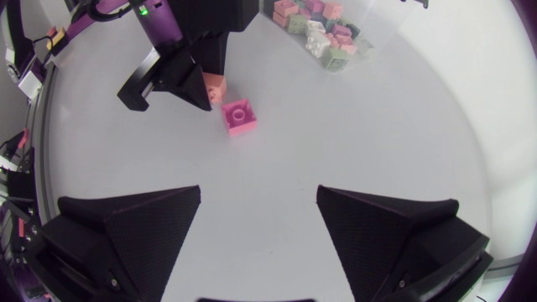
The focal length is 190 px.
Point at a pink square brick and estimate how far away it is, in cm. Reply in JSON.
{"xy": [239, 117], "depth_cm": 20.9}
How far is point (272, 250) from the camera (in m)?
0.171
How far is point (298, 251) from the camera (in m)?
0.172
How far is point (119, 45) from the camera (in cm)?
27.4
